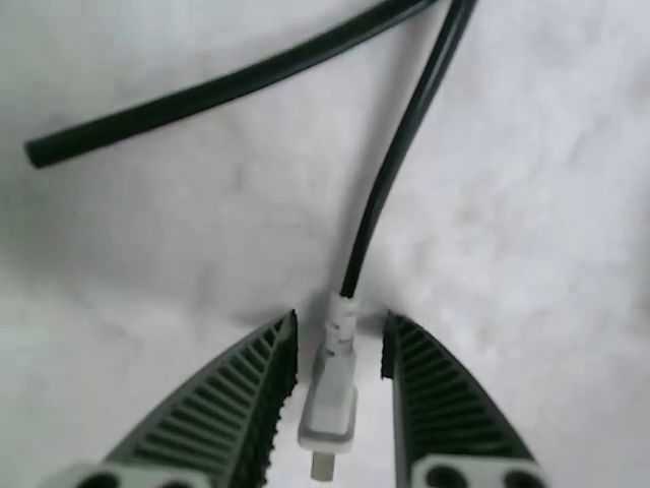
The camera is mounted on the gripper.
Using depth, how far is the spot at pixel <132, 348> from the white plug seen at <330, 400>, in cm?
approx 6.6 centimetres
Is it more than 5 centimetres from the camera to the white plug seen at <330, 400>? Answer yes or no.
yes
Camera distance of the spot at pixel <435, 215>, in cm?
The spot at pixel <435, 215> sits about 11.8 centimetres away.
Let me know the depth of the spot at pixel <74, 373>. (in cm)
15.3 centimetres or so.
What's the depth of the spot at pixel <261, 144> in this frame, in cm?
Depth: 11.0 centimetres.
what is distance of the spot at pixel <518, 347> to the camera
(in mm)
Close to 139 millimetres.
